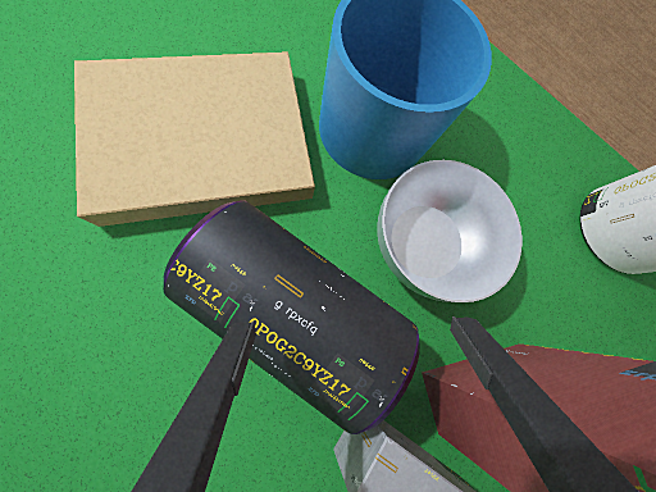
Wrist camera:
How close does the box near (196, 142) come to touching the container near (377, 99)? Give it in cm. 1.5 centimeters.
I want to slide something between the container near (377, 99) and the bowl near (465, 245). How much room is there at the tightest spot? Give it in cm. 0.9 centimeters.
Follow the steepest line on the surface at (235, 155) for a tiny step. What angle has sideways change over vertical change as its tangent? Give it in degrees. 90 degrees.
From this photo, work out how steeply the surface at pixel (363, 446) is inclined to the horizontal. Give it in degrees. 90 degrees.
